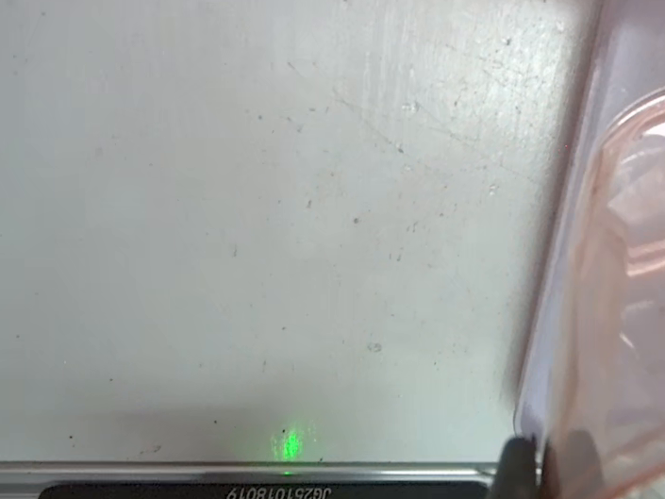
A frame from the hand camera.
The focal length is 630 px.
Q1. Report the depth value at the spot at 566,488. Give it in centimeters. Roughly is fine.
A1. 8 cm.

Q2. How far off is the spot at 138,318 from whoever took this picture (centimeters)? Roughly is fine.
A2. 28 cm.

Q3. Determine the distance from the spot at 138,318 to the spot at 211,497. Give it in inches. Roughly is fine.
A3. 4 in.

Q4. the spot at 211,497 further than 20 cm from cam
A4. Yes.

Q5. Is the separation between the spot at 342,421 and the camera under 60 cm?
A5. Yes.

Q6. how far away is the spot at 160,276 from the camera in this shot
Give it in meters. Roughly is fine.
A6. 0.26 m.

